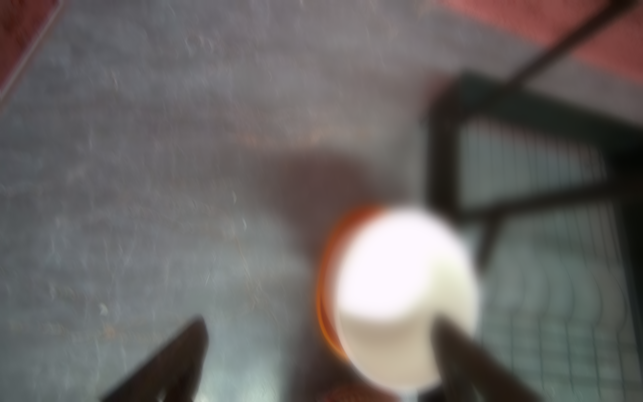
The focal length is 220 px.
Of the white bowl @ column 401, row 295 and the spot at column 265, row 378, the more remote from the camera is the spot at column 265, row 378.
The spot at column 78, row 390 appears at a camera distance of 0.185 metres.
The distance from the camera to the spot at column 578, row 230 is 0.296 metres.
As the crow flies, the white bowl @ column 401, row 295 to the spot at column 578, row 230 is 0.302 metres.
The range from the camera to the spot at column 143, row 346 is 0.199 metres.
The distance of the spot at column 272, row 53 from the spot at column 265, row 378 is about 0.339 metres.
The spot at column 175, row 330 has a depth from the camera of 0.206 metres.
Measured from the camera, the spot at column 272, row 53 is 0.287 metres away.
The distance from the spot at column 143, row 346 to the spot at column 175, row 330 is 0.027 metres.
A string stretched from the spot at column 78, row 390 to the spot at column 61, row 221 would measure 0.136 metres.
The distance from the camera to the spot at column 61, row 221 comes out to 0.209 metres.
